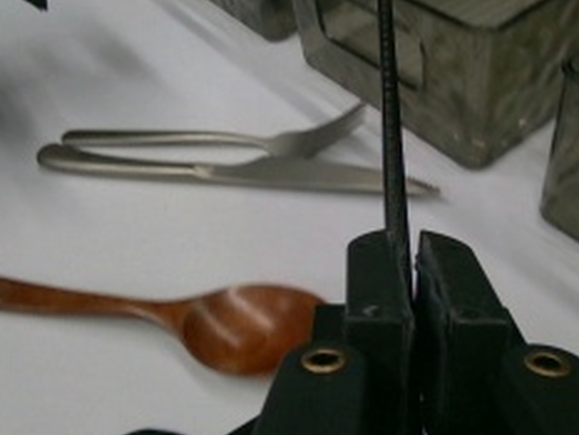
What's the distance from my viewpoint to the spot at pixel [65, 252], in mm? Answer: 281 millimeters, roughly.
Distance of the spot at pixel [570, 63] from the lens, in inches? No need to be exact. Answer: Depth: 7 inches.
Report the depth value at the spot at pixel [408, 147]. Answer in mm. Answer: Roughly 277 millimeters from the viewpoint.
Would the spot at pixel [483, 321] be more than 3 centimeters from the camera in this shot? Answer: yes
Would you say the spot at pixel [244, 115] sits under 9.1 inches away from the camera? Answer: no
